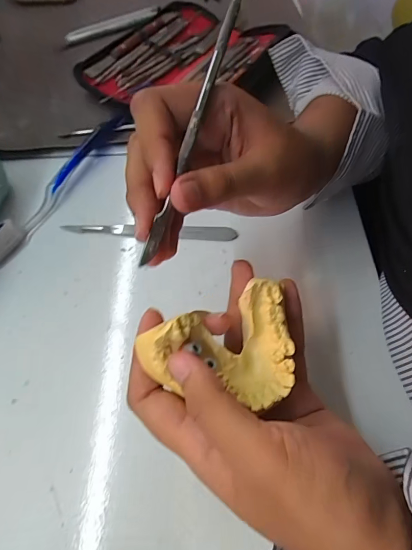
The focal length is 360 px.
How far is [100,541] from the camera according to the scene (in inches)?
7.53

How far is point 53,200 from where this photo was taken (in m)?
0.317

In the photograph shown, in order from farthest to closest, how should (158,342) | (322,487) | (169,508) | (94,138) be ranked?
(94,138), (169,508), (158,342), (322,487)

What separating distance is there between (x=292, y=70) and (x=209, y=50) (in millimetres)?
139

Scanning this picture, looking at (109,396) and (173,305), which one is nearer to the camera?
(109,396)

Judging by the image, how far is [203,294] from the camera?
263 mm

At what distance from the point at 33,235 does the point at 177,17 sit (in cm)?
32.3

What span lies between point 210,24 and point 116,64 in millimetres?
137

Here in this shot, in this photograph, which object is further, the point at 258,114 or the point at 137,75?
the point at 137,75

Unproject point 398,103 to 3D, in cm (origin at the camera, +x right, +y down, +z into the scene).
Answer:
(13.3, -11.7, 23.0)

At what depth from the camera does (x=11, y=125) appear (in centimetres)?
37.2

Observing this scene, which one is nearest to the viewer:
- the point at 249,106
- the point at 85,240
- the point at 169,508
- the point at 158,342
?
the point at 158,342

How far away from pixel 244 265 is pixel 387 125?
0.536 ft

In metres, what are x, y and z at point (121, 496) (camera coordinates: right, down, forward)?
(-0.045, 0.121, 0.202)

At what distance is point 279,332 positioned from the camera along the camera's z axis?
0.170 m

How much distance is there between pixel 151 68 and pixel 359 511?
1.394ft

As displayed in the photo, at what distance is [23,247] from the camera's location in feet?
0.969

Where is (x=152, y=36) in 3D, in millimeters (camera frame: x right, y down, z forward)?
(-56, -270, 416)

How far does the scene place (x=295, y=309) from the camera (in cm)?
18.6

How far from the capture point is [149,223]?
0.157 metres

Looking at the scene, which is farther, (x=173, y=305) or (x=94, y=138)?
(x=94, y=138)

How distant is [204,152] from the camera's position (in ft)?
0.634

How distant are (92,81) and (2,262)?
208mm
